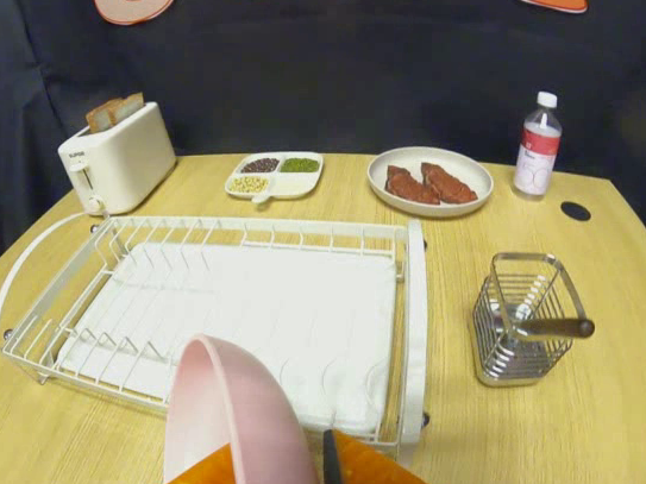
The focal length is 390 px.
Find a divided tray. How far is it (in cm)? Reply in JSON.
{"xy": [275, 175], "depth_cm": 63.6}
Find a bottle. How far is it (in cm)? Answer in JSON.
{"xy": [538, 145], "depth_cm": 45.2}
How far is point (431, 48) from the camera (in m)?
0.525
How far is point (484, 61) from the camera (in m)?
0.507
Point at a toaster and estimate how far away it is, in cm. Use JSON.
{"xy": [117, 155], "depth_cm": 54.1}
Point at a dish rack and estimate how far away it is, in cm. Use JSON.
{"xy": [220, 309], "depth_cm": 42.1}
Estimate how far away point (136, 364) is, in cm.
37.3
